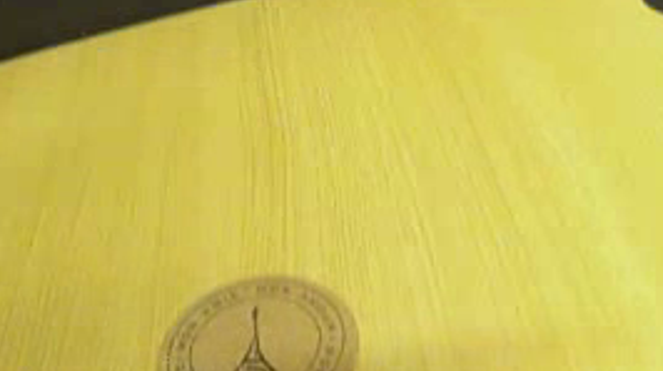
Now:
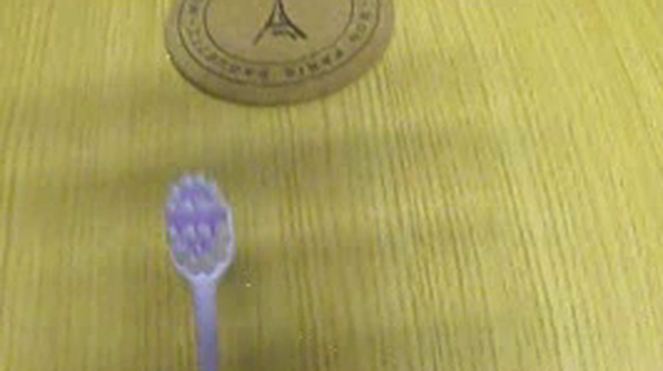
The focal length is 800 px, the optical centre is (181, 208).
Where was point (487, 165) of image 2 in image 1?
out of view
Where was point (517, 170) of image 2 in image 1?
out of view
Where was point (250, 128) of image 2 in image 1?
out of view
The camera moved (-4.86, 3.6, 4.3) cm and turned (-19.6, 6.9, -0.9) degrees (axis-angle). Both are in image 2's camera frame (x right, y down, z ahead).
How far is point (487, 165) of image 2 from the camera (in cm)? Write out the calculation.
Match in image 1: out of view, so can't triangulate
Depth ~ 25.9 cm
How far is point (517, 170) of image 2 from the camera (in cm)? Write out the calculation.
Match in image 1: out of view, so can't triangulate
Depth ~ 25.5 cm
